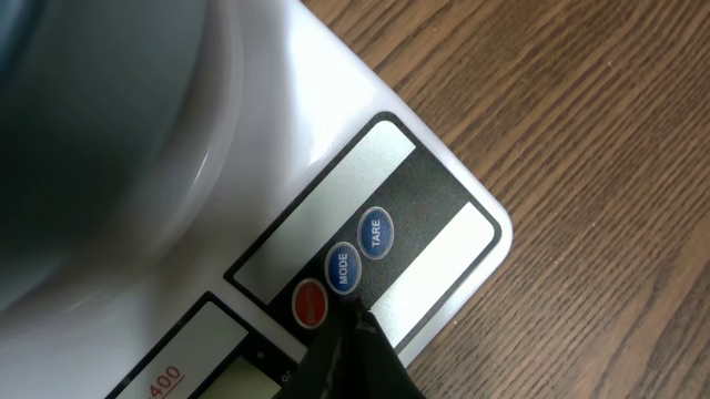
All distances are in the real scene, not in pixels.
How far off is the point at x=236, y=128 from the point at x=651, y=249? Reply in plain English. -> The straight-line distance between the point at x=651, y=249 and the point at x=236, y=128 is 15.2 cm.
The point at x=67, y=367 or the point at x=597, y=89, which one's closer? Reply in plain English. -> In this photo, of the point at x=597, y=89 and the point at x=67, y=367, the one closer to the camera is the point at x=67, y=367.
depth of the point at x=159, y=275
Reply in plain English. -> The depth at the point at x=159, y=275 is 10.3 cm.
